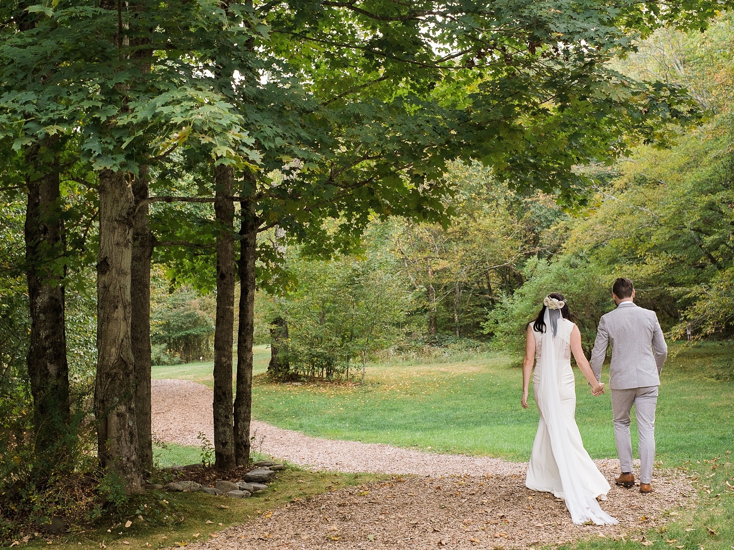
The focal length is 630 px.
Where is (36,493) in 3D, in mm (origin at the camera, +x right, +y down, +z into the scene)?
(-2981, 1973, 5591)

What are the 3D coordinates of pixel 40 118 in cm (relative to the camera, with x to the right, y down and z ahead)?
(-222, -107, 423)

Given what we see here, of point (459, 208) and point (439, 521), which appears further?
point (459, 208)

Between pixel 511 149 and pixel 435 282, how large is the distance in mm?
29111

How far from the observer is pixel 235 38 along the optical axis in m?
5.09

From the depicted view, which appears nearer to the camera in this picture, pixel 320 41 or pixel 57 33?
pixel 57 33

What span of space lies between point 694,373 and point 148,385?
17.3m

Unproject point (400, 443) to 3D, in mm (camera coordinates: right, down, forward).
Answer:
(649, 3289, 12218)

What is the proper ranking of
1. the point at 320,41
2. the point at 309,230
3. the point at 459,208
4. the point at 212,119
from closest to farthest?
the point at 212,119 → the point at 320,41 → the point at 309,230 → the point at 459,208

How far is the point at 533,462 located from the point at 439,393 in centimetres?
1387

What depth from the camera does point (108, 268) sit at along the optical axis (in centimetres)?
593

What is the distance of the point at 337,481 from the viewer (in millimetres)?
8314

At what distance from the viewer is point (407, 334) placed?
1343 inches

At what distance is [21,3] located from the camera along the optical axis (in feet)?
20.4

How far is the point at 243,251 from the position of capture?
28.6 ft

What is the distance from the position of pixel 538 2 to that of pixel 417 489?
5.07 m

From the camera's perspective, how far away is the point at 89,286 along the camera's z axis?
36.3ft

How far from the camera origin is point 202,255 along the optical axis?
31.9ft

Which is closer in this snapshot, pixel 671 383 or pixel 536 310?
pixel 671 383

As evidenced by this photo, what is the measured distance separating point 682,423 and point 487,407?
17.9 ft

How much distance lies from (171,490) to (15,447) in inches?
75.1

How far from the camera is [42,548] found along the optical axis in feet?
16.9

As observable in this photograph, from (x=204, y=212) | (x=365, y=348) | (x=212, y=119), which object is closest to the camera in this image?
(x=212, y=119)
